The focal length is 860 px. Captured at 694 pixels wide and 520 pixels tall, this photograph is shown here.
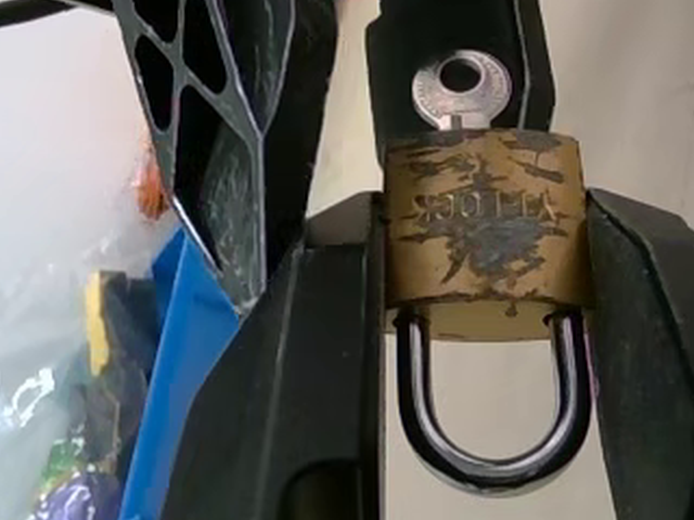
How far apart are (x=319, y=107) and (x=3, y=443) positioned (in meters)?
0.480

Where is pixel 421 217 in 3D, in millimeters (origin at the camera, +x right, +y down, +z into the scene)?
(8, -5, 92)

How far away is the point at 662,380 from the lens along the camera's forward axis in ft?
0.224

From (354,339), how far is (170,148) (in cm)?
4.2

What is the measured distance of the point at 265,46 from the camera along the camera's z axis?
0.088 meters

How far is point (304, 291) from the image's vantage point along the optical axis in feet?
0.247

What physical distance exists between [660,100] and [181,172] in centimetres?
14.8

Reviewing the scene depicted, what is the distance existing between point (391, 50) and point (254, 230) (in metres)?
0.051

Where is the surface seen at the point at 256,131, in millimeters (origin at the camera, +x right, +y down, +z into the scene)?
(-9, -13, 89)

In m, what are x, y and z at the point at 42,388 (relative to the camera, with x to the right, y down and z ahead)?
(-0.179, 0.075, 0.528)

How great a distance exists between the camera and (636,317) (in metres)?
0.076

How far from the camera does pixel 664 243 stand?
78 mm

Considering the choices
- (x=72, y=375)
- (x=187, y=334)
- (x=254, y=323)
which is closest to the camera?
(x=254, y=323)

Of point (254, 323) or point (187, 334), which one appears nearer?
point (254, 323)

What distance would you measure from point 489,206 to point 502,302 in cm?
1.0

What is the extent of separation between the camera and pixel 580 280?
0.295 feet

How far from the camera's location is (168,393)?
442 mm

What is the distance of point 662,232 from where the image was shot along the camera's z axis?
8.1 cm

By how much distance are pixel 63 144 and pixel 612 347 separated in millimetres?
668

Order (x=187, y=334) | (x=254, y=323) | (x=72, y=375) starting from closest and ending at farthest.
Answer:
(x=254, y=323), (x=187, y=334), (x=72, y=375)

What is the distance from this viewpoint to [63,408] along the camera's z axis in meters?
0.517

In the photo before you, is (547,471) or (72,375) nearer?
(547,471)
